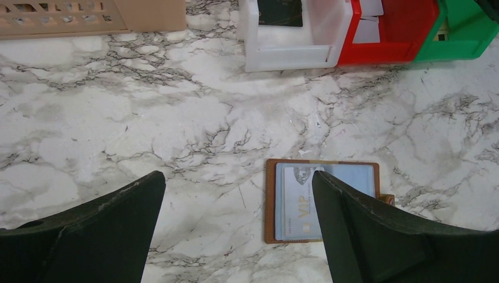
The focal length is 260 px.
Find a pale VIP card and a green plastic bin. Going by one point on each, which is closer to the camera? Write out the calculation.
Pale VIP card: at (302, 227), depth ≈ 31.5 cm
Green plastic bin: at (473, 29), depth ≈ 37.2 cm
Depths: 31.5 < 37.2
Closer: pale VIP card
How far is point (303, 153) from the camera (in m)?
0.337
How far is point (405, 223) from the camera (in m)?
0.074
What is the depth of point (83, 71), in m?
0.291
